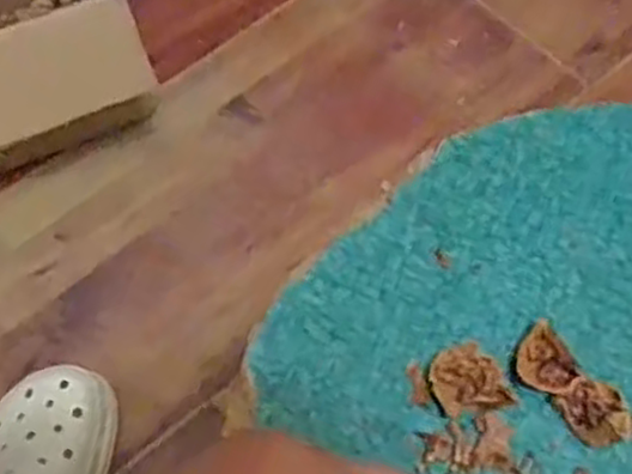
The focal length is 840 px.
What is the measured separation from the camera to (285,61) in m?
0.916

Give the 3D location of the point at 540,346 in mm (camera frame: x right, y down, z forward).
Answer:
(72, 35, 274)

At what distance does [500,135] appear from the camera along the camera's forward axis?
316 millimetres

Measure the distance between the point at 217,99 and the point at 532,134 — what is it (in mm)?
605

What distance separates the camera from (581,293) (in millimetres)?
290

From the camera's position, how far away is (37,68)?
684 mm

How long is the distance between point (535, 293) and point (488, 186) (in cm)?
4.3

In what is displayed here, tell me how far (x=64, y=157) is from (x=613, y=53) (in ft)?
1.942

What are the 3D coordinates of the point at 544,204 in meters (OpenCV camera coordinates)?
(0.081, -0.012, 0.305)

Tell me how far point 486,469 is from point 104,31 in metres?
0.548

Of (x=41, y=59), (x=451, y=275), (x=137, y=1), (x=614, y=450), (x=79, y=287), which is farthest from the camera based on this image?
(x=137, y=1)

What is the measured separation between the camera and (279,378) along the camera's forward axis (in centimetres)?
27.4

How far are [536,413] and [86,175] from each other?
2.181 feet

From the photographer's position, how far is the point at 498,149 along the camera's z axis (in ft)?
1.029

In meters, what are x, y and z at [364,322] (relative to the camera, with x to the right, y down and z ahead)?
(0.016, 0.029, 0.284)

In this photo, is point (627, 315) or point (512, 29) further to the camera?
point (512, 29)

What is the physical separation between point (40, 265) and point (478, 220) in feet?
1.967

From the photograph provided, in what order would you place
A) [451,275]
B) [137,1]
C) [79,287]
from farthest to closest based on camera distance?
[137,1]
[79,287]
[451,275]

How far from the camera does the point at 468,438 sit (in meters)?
0.264

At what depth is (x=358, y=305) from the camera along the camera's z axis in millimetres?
287

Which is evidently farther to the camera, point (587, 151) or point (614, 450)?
point (587, 151)

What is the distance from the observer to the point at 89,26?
68.9 cm

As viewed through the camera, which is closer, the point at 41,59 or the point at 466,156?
the point at 466,156
